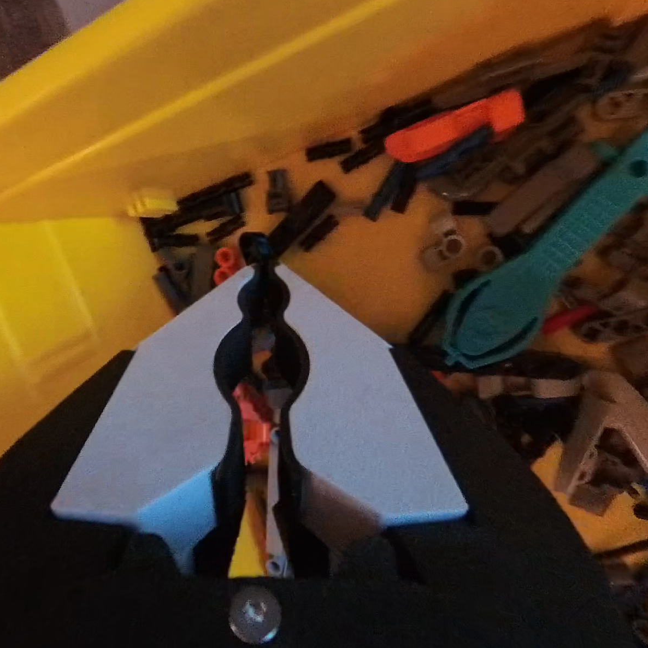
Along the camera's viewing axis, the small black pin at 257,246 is 159mm out.
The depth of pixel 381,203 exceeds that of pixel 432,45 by 48mm.
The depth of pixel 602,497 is 172mm.
